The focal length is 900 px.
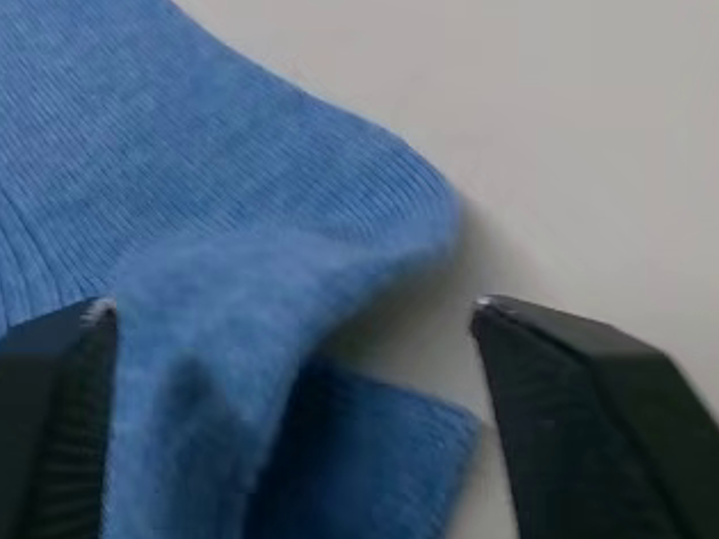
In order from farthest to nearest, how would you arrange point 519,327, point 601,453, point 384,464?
point 384,464 > point 519,327 > point 601,453

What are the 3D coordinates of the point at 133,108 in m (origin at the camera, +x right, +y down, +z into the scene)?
(-0.040, -0.028, 0.153)

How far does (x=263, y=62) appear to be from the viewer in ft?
0.48

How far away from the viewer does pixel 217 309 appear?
0.12 meters

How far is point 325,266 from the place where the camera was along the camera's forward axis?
12.7cm

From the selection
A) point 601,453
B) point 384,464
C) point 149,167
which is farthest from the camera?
point 149,167

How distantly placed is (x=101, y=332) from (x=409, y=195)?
60 millimetres

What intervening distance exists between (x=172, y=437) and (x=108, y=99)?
7.1cm

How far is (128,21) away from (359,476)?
9.3cm

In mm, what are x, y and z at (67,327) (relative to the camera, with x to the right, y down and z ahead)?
(-28, 6, 84)

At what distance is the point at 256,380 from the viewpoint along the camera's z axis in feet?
0.38

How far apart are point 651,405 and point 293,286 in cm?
5.8

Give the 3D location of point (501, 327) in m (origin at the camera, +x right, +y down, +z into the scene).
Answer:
(0.015, 0.007, 0.103)

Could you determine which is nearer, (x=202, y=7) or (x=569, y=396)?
(x=569, y=396)

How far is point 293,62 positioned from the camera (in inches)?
5.78

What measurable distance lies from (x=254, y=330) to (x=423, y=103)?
0.05 m

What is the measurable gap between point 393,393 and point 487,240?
0.03m

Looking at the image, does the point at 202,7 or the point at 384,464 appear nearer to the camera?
the point at 384,464

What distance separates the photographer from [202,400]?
0.376 feet

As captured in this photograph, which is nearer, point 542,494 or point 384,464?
point 542,494

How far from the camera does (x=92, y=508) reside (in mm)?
76

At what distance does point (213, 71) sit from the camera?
0.15 metres

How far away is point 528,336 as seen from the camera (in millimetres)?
94
